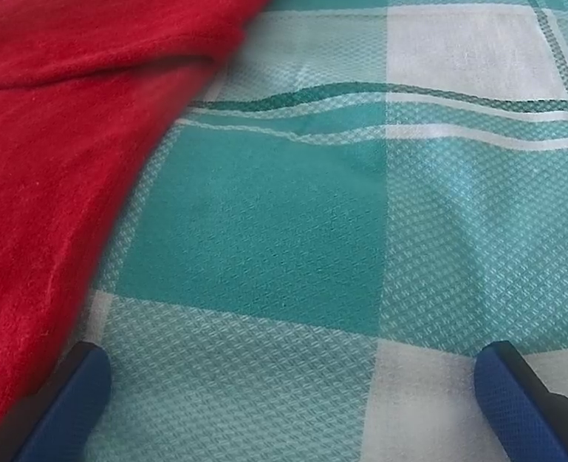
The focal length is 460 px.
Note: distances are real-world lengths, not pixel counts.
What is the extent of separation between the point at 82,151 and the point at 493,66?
16.6 centimetres

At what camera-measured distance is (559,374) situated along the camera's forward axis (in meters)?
0.095

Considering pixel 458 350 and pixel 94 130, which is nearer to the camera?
pixel 458 350

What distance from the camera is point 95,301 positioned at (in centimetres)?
11.4

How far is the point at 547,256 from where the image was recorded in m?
0.115

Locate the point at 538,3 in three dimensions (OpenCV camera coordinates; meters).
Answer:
(0.135, -0.120, 0.192)

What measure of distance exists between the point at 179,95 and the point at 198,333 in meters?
0.103

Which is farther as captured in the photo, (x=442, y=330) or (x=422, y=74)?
(x=422, y=74)

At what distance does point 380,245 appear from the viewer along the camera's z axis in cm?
12.2

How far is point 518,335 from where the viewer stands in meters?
0.104

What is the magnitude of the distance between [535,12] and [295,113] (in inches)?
5.63

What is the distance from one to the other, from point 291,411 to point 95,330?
54 millimetres

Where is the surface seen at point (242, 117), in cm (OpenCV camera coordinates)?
(-1.6, -4.3, 16.9)

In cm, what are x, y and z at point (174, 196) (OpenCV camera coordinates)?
(-3.3, -1.1, 13.6)

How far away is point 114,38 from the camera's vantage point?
196 millimetres

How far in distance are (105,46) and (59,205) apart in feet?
0.334

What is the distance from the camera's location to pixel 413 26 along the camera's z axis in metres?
0.194

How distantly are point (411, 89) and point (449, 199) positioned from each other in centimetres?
5.6

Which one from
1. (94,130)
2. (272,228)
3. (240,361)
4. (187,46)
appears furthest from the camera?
(187,46)

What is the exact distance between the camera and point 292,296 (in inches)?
4.44

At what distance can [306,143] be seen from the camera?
0.504 ft

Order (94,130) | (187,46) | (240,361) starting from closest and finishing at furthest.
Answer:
1. (240,361)
2. (94,130)
3. (187,46)
